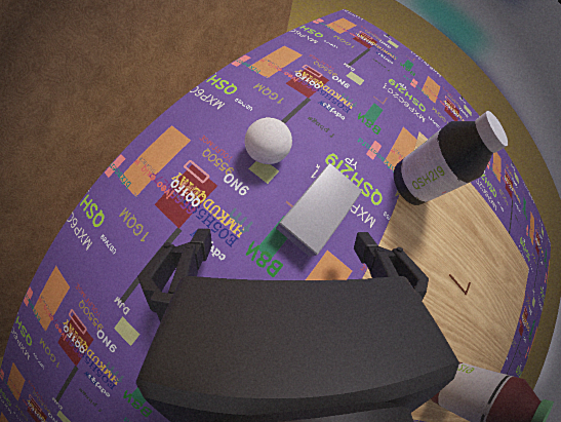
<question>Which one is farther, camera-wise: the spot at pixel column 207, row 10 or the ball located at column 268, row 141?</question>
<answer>The spot at pixel column 207, row 10 sits farther back.</answer>
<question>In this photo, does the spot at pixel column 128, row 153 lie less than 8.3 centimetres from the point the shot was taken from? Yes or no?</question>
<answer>no</answer>
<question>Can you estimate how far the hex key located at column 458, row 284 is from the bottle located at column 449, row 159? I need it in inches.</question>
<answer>I'd say 6.2 inches.</answer>
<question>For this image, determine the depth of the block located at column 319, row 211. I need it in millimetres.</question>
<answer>Roughly 173 millimetres from the viewpoint.</answer>
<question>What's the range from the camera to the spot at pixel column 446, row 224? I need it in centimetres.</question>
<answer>It's roughly 21.8 centimetres from the lens.</answer>
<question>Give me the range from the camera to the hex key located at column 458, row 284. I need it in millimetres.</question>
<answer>Looks like 199 millimetres.</answer>
